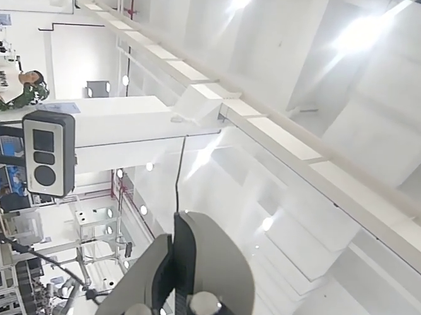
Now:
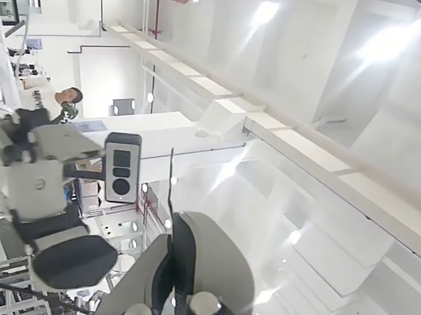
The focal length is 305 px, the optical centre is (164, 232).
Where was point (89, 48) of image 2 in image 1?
[62, 25]
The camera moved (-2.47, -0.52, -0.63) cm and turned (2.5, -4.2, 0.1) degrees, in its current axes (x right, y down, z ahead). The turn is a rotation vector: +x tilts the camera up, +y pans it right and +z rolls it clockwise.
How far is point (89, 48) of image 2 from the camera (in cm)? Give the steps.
Same point in image 1: (62, 25)
Lens distortion: too large to triangulate
Depth by eye ~ 558.4 cm
